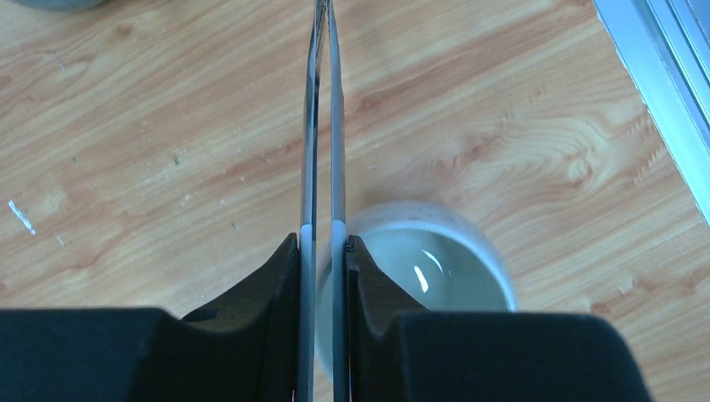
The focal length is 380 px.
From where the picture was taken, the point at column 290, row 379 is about 91 millimeters away.
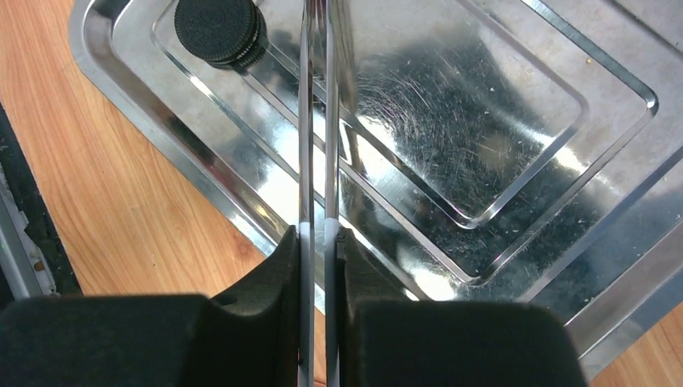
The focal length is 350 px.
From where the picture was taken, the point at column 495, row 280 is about 182 millimeters away.
